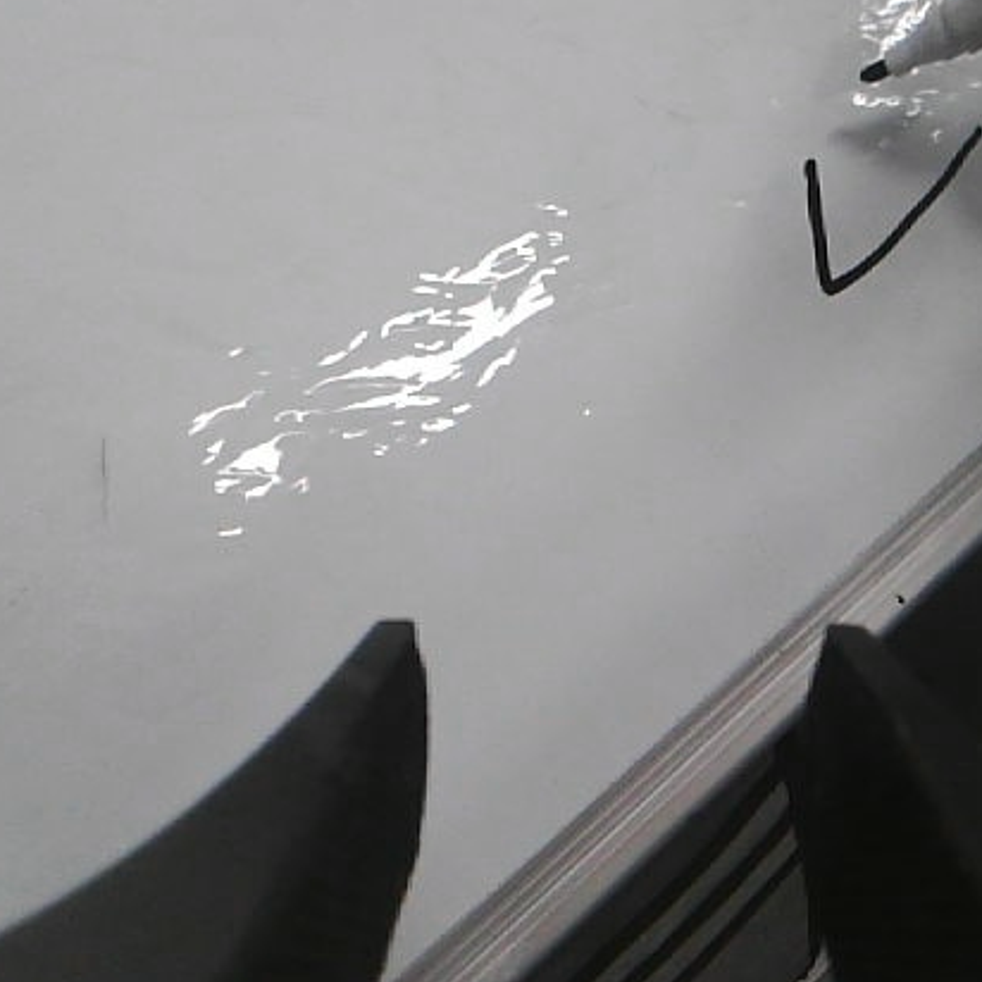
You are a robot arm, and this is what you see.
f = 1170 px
Before approaching the whiteboard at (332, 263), how far must I move horizontally and vertically to be lined up? Round it.

Left: 6 centimeters / up: 0 centimeters.

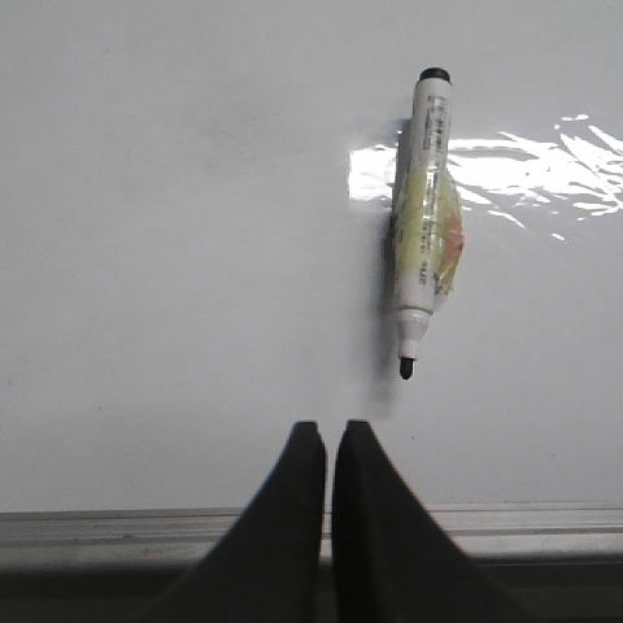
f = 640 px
Before approaching the marker, how far must I move horizontally and vertically to be lined up? Round it.

Right: 4 centimeters / up: 0 centimeters.

